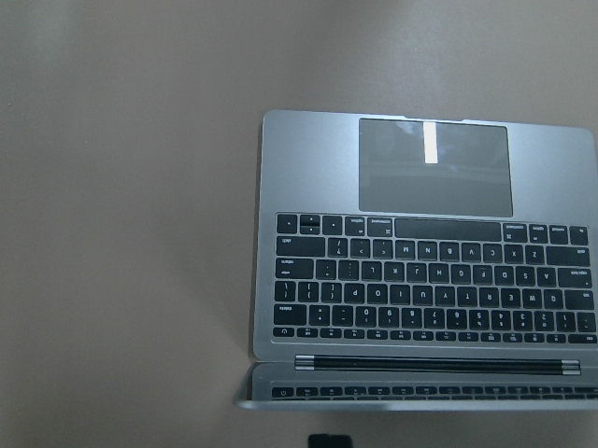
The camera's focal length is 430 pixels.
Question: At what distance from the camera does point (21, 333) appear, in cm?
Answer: About 34.3 centimetres.

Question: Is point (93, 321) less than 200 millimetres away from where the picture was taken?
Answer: Nope.

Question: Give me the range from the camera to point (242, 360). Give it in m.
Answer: Around 0.351 metres.

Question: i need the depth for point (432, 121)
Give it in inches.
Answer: Maybe 15.4 inches.

